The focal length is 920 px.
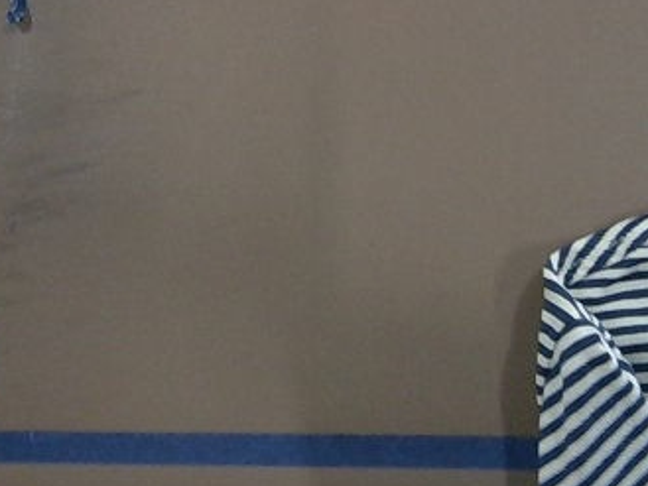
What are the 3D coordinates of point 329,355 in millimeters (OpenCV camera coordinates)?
(2, 35, 290)

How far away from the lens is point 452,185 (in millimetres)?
293

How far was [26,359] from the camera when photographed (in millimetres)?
306

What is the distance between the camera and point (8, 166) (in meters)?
0.320

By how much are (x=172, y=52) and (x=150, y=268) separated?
0.075 meters

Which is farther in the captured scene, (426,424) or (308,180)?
(308,180)

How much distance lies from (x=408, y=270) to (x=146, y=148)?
97mm

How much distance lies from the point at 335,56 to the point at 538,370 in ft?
0.404

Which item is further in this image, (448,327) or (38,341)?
(38,341)

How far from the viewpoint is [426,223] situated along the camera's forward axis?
0.292m

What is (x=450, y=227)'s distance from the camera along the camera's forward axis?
0.953 ft

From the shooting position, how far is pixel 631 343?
0.898 ft

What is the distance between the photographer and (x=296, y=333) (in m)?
0.293

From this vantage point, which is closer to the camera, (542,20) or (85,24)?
(542,20)

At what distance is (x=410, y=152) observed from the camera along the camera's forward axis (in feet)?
0.976

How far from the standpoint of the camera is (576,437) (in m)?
0.267

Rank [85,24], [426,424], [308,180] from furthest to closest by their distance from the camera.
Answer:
[85,24] > [308,180] > [426,424]

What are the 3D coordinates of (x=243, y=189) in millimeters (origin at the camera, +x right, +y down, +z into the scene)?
(-26, -18, 304)

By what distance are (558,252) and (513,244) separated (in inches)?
0.56

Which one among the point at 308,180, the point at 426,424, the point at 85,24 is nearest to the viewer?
the point at 426,424

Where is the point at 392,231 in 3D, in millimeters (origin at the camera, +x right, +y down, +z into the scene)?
(22, -4, 294)

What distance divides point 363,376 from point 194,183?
8.5 centimetres

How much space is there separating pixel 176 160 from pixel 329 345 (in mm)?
81
